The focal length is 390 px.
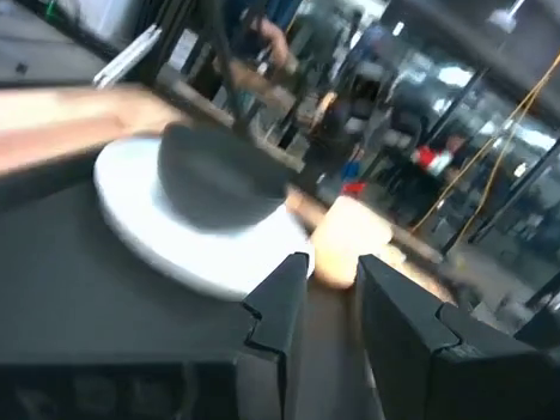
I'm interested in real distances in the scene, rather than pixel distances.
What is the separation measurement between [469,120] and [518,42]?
898mm

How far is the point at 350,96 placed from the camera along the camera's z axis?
56.3 centimetres

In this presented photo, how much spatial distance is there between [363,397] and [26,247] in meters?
0.309

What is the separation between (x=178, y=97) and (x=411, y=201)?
4154 millimetres

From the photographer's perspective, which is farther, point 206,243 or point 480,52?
point 480,52

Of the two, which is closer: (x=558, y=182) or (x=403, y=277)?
(x=403, y=277)

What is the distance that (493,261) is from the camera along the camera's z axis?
4.609 m

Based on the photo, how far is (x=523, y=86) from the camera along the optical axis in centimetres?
401.9

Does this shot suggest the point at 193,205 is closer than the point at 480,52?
Yes

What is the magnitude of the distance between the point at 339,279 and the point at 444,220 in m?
4.577

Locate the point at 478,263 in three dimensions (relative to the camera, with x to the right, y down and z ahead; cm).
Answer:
(241.5, 65.5, 458.5)

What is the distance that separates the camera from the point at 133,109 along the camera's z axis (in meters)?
0.634

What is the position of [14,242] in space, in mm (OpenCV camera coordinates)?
(-192, 23, 292)

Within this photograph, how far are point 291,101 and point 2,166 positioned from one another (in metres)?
1.459

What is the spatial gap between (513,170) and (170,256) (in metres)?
4.935

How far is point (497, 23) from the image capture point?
3.828 m

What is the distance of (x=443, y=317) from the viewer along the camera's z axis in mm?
68

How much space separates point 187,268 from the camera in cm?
34.2

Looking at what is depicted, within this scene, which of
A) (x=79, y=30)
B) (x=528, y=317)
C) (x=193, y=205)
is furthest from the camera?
(x=528, y=317)

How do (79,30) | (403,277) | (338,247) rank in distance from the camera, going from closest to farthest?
(403,277) → (338,247) → (79,30)

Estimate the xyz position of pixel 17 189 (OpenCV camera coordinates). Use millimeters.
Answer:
(-210, -16, 322)

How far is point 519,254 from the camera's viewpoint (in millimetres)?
4567

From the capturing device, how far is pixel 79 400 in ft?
0.117
